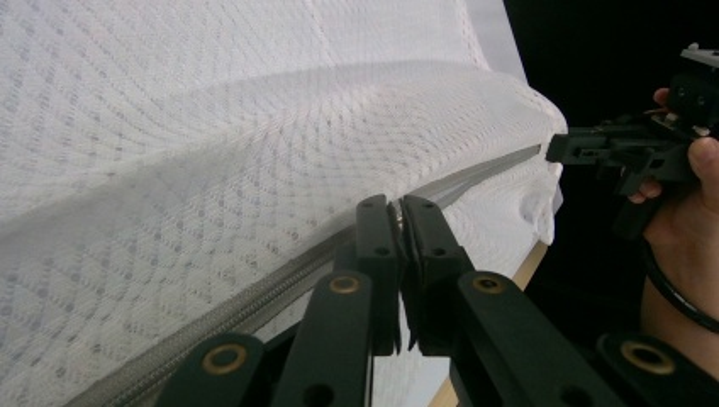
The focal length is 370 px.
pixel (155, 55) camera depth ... 10.7 cm
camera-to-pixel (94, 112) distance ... 9.2 cm
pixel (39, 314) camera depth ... 7.6 cm
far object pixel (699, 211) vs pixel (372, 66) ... Pixel (699, 211)
